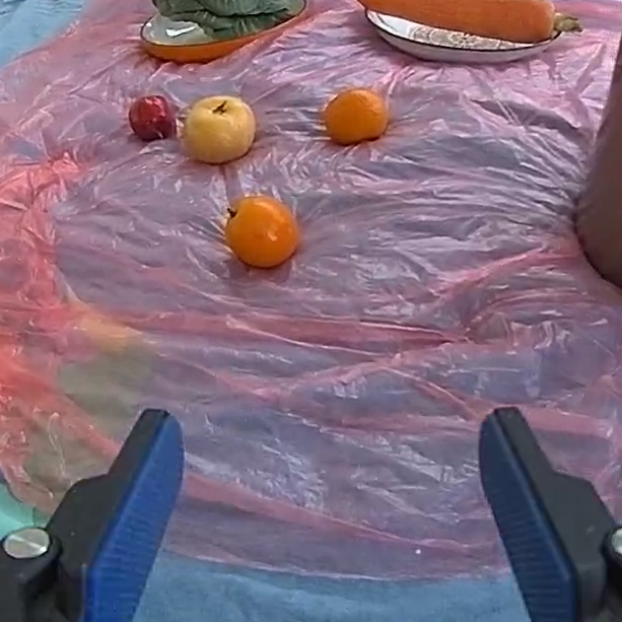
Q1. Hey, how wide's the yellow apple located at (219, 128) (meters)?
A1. 0.054m

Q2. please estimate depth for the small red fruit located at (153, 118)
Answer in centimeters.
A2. 46.2cm

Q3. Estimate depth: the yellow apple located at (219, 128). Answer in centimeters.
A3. 42.9cm

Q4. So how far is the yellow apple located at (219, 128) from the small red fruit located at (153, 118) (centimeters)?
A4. 6.9cm

